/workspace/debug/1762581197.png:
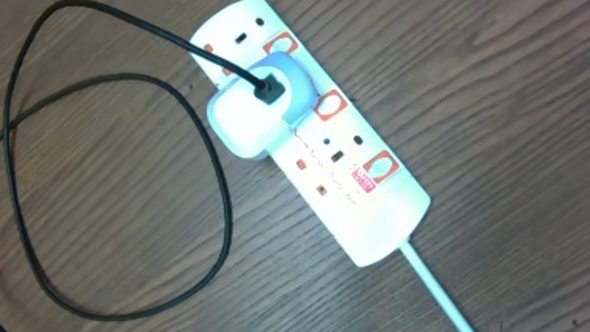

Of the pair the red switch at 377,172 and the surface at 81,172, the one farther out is the surface at 81,172.
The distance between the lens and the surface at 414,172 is 35.8 cm.
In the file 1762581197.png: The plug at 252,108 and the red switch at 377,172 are 9.2 cm apart.
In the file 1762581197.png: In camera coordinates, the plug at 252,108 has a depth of 31.9 cm.
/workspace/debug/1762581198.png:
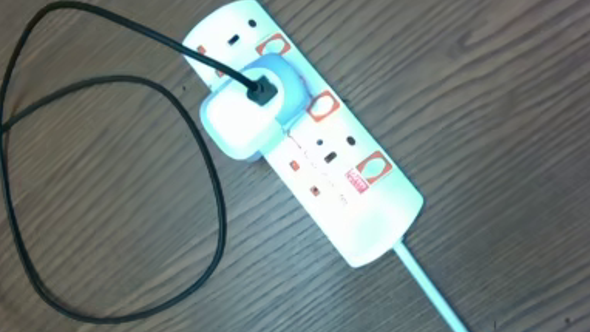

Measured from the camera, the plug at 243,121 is 31.9 cm away.
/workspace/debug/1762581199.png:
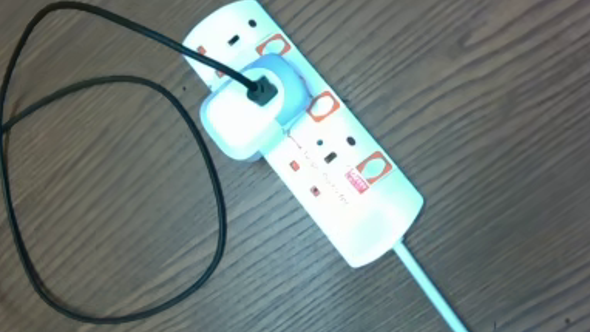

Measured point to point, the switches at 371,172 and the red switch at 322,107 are 5.5 cm apart.
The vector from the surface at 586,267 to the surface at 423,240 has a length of 10.0 cm.
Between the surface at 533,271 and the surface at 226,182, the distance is 21.9 cm.
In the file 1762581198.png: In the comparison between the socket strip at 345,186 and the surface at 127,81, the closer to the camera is the socket strip at 345,186.
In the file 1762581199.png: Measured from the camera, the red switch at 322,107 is 34.8 cm away.
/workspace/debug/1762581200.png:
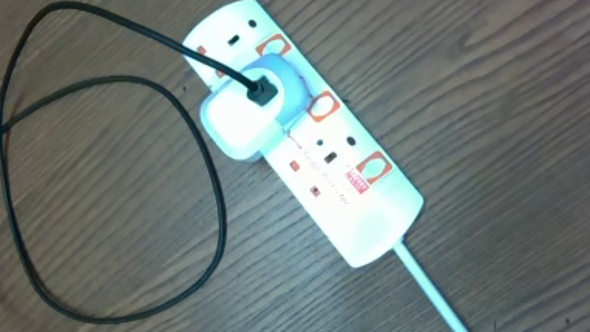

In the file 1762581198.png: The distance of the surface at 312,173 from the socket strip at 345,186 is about 2.3 cm.
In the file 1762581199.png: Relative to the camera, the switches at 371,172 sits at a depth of 33.7 cm.
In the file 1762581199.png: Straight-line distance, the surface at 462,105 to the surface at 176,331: 26.5 cm.
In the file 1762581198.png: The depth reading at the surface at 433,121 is 35.9 cm.
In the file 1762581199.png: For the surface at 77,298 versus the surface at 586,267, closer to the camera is the surface at 586,267.
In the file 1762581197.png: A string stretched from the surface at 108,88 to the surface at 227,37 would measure 11.5 cm.
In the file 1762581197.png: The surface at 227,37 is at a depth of 36.1 cm.
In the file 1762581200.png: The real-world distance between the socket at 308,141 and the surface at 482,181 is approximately 12.0 cm.
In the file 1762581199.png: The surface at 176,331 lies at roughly 37.5 cm from the camera.
